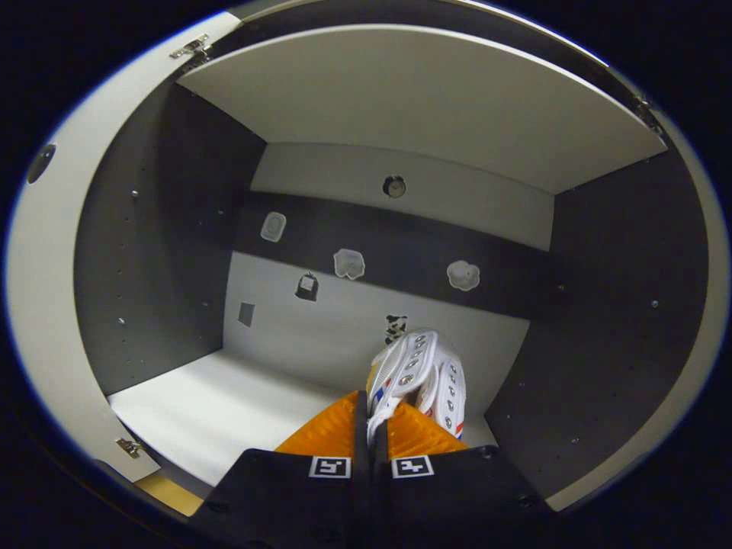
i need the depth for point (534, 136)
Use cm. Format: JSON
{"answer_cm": 17.6}
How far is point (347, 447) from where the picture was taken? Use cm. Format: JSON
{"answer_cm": 7.6}
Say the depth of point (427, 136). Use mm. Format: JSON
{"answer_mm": 263}
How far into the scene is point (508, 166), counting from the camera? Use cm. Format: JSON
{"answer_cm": 27.5}
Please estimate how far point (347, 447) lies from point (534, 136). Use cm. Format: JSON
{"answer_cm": 33.5}
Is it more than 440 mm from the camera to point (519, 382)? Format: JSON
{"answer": false}
